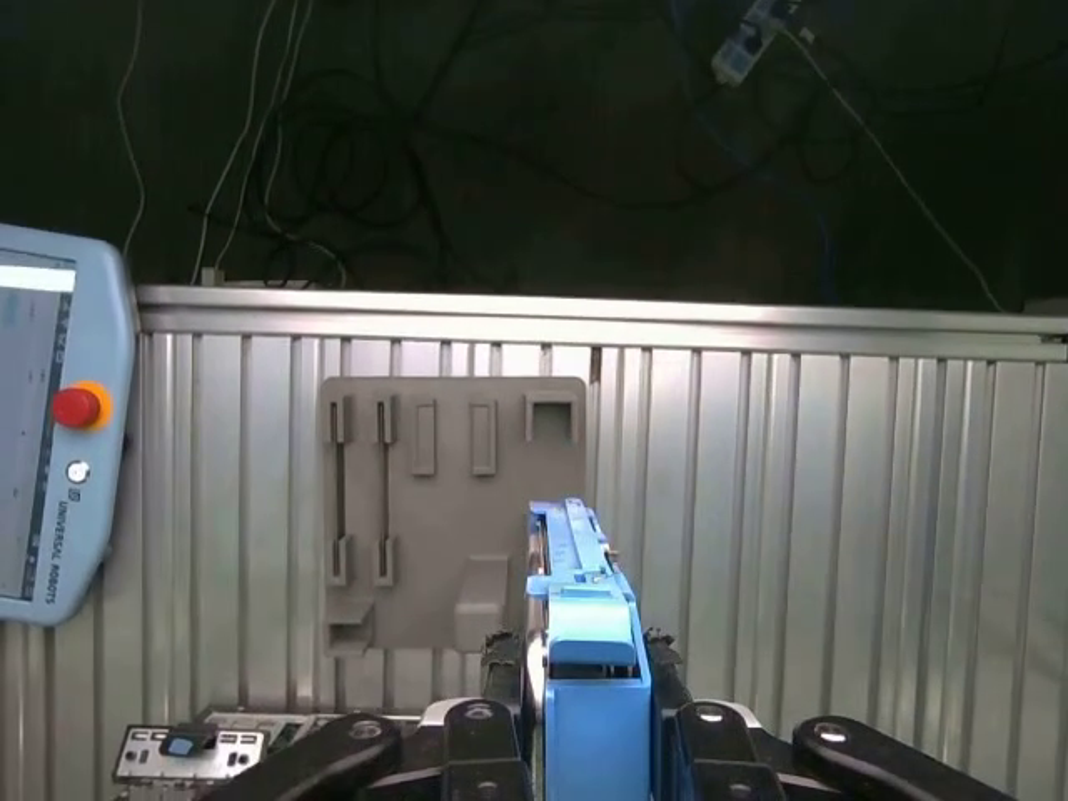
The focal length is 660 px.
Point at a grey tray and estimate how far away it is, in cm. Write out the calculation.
Position in the image: (449, 501)
Edge pixels: (452, 377), (452, 648)
Apparent span = 648 - 377 = 271 px
True span ~ 21.7 cm
Distance from the camera = focal length * true span / apparent span = 660 * 21.7 / 271 = 52.8 cm
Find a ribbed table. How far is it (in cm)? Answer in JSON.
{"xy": [833, 553], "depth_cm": 53.3}
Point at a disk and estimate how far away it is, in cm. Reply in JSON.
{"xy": [576, 611], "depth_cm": 14.2}
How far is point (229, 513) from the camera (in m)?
0.530
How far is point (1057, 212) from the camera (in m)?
1.340
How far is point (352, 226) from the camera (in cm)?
134.7
